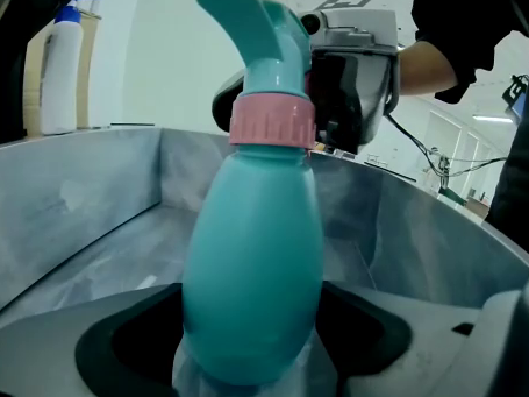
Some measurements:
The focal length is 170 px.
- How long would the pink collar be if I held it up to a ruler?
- 0.032 metres
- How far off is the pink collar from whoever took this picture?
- 0.058 metres
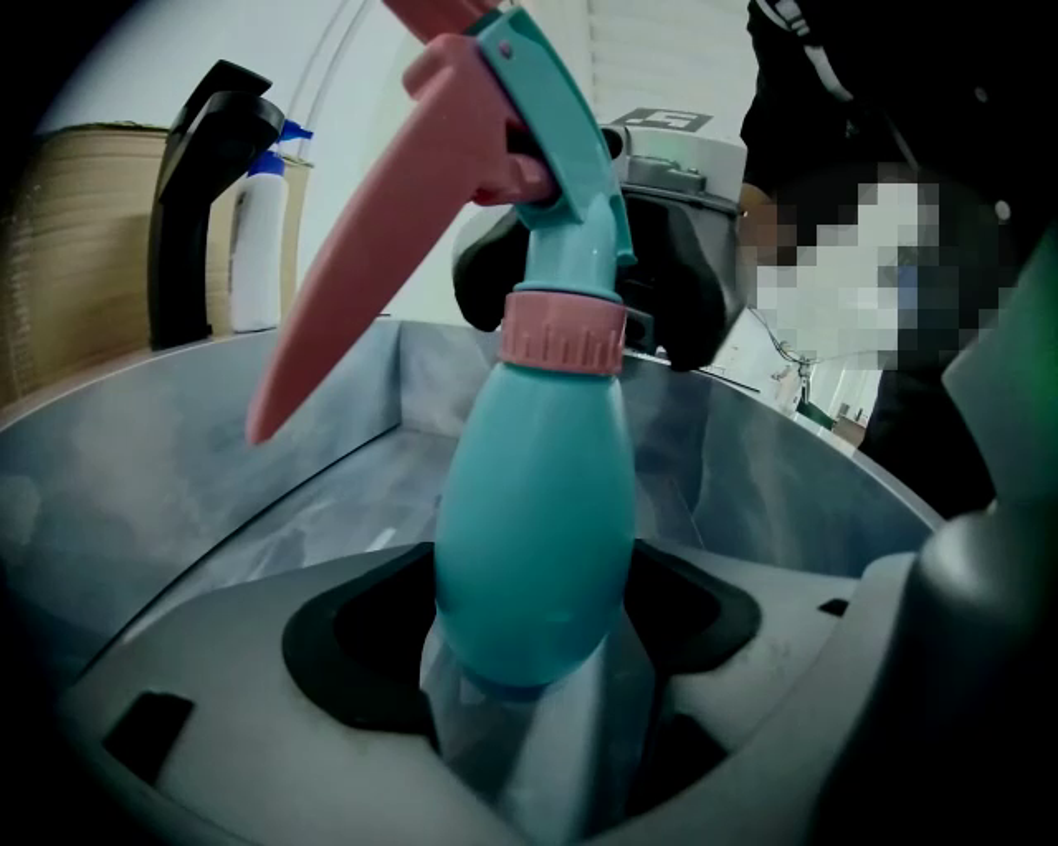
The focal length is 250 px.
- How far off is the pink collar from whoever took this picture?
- 0.055 metres
